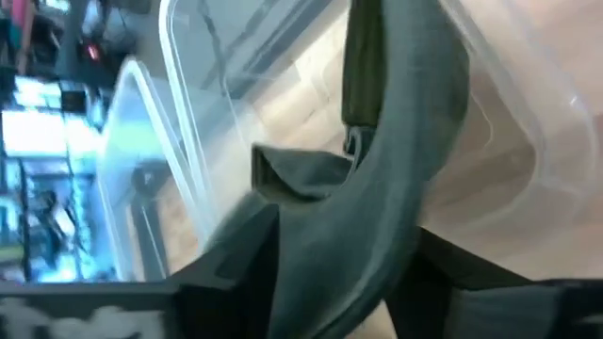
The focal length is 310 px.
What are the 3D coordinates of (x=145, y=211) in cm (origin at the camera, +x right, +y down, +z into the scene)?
(-33.0, 9.0, 65.6)

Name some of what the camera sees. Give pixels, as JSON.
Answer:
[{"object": "dark hat", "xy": [396, 141]}]

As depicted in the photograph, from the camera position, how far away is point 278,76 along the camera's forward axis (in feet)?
1.239

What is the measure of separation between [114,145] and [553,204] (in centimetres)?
42.9

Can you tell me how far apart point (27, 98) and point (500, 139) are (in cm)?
381.8

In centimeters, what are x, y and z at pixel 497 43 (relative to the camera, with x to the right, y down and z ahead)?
(14.1, -8.9, 21.6)

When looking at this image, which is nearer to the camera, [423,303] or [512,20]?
[423,303]

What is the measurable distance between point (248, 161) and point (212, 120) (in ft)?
0.323

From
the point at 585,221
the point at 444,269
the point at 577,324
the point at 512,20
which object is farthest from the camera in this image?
the point at 512,20

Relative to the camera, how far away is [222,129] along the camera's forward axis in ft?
1.517

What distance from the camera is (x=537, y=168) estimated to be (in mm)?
201

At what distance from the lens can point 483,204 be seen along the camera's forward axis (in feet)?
0.730

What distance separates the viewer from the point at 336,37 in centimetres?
31.5

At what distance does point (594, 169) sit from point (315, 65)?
0.249 metres

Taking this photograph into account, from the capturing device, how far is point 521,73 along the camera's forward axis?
0.678 feet

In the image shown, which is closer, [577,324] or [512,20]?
[577,324]

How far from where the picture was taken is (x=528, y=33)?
0.204m

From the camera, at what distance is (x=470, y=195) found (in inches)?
9.01
